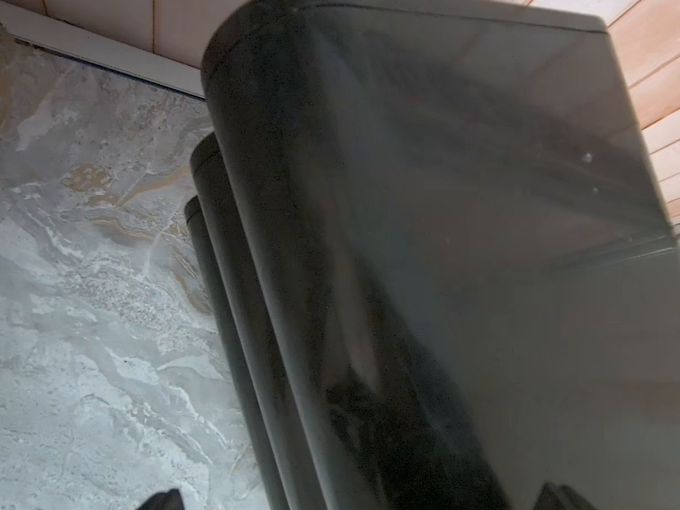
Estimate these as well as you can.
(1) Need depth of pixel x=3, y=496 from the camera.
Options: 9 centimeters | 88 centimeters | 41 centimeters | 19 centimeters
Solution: 19 centimeters
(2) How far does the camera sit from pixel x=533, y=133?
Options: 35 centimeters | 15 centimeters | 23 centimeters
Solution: 15 centimeters
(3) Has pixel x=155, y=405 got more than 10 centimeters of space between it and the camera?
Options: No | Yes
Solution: Yes
